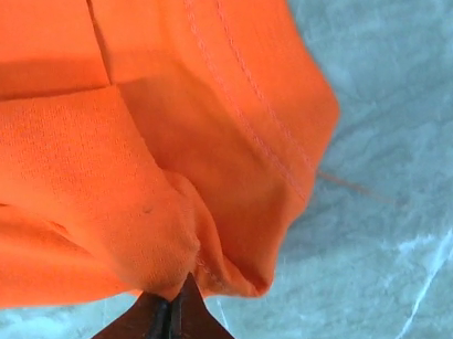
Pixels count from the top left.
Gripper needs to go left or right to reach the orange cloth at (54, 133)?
left
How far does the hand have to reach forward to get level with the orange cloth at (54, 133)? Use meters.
0.018 m
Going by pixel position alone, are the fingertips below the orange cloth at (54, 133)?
yes
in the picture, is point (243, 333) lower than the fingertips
yes
